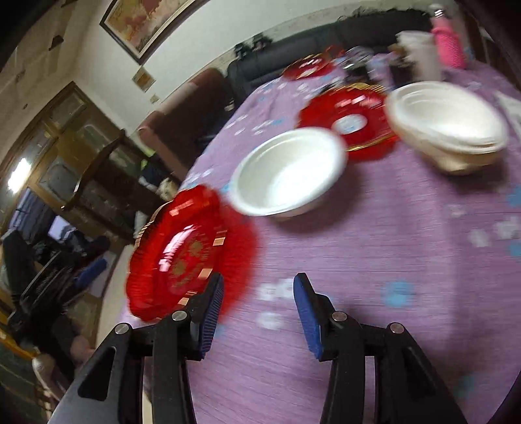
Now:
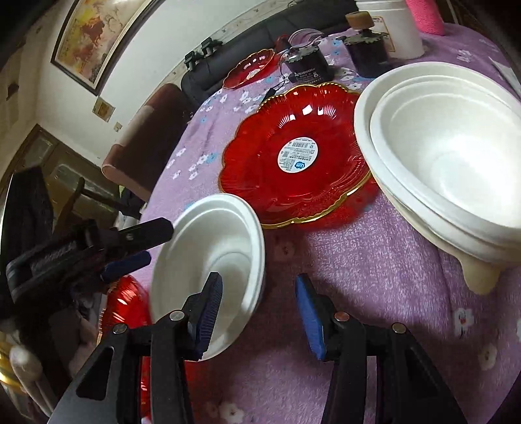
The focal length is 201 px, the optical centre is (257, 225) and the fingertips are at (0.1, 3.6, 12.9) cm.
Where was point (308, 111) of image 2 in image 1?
[357, 101]
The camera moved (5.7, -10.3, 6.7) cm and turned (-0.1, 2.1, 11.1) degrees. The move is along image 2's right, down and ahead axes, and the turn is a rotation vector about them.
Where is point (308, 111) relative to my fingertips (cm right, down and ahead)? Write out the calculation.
Match in image 1: (357, 101)
Lens distortion: too large to triangulate
Depth by eye ≈ 17.9 cm
Right of the camera ≈ 5.2 cm
Down from the camera ≈ -11.8 cm
From the fingertips = (right, down, depth) - fingertips = (5.2, -11.8, 17.9) - (0.1, 3.6, 12.9) = (5.1, -15.4, 5.0) cm
Between the fingers? no
